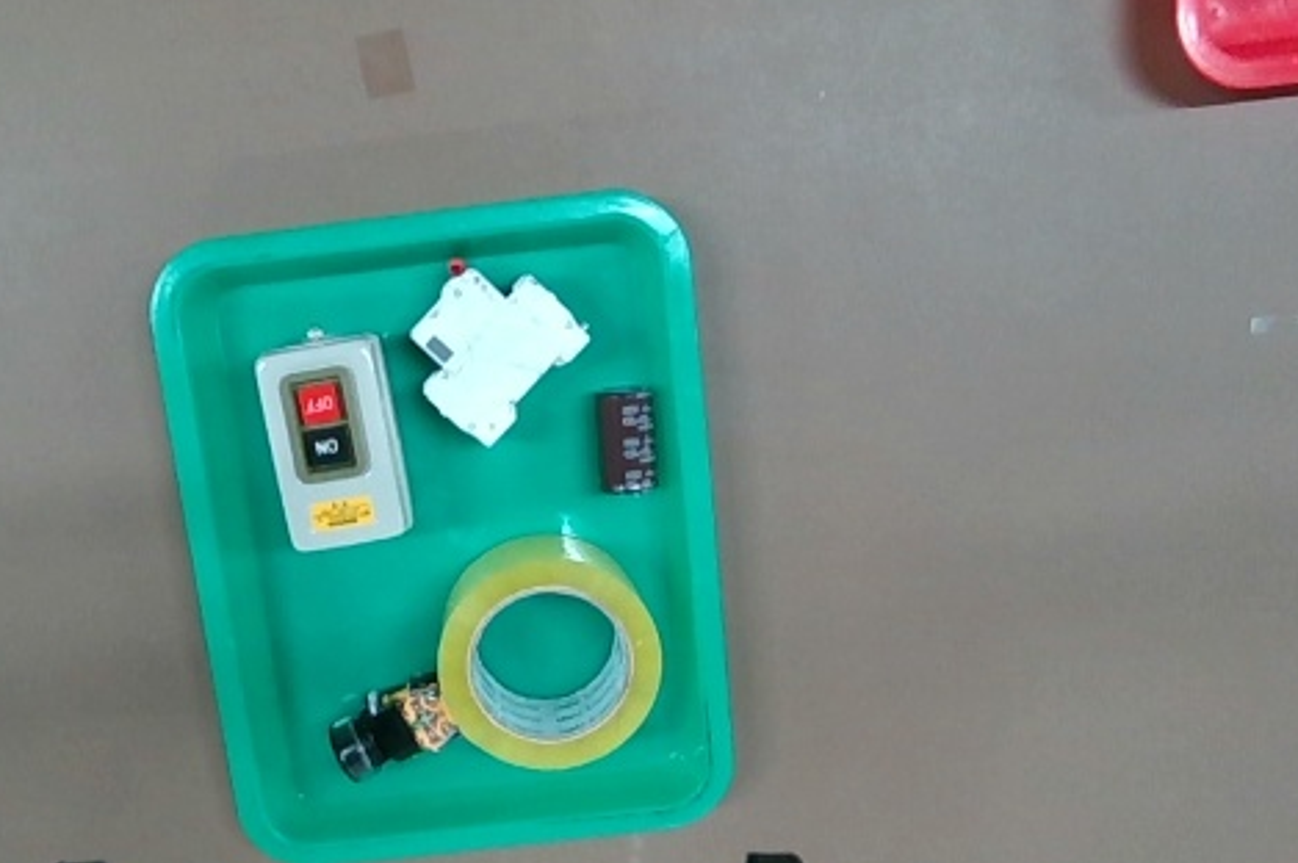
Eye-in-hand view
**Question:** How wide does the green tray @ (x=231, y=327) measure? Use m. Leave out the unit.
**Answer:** 0.264

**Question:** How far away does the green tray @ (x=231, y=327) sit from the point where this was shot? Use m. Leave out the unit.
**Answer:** 0.544

